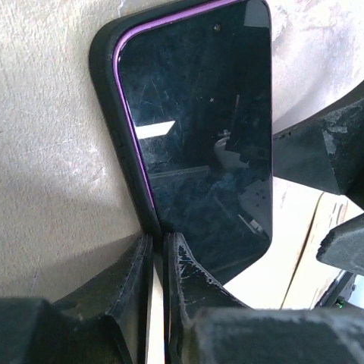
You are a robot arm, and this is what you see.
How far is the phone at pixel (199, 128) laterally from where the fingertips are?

Right 17 millimeters.

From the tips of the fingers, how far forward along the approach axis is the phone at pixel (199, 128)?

~23 millimeters.

